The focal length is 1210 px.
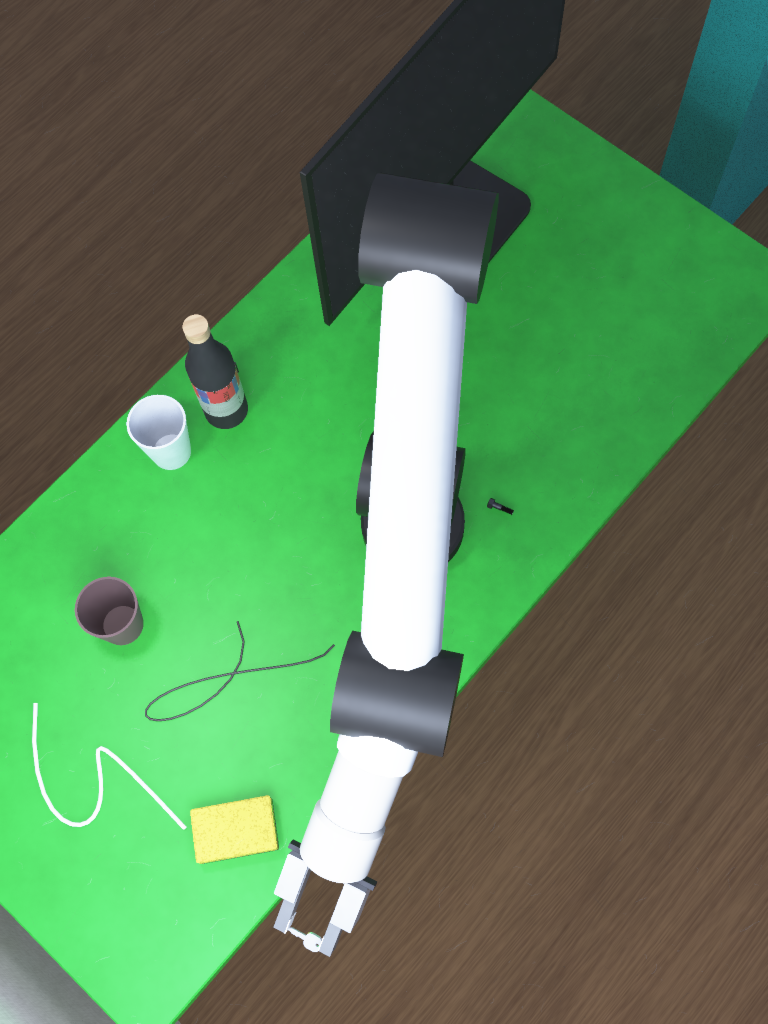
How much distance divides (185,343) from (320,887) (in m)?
1.108

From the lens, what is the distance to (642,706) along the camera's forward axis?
2.196 meters

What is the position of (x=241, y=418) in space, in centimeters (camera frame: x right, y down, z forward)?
(-19.1, -12.5, 162.2)

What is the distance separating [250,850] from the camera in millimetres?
1414

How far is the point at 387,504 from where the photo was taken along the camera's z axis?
43.69 inches

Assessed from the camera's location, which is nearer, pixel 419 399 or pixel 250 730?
pixel 419 399

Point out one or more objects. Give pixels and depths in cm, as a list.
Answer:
- bottle [213, 376]: 149.1 cm
- monitor [429, 127]: 145.7 cm

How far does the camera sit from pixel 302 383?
164.8cm

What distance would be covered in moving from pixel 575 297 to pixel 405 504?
69.0cm

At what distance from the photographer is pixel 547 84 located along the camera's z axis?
2.673m

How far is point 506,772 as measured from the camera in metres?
2.164

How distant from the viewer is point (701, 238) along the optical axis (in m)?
1.704

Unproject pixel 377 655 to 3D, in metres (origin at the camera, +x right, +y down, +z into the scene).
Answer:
(-0.006, 0.134, 1.129)

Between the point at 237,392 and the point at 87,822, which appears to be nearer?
the point at 87,822

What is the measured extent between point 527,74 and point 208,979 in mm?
1220

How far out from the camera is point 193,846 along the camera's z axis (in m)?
1.443

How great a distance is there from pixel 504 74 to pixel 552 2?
0.110 m

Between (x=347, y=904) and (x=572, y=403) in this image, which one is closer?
(x=347, y=904)
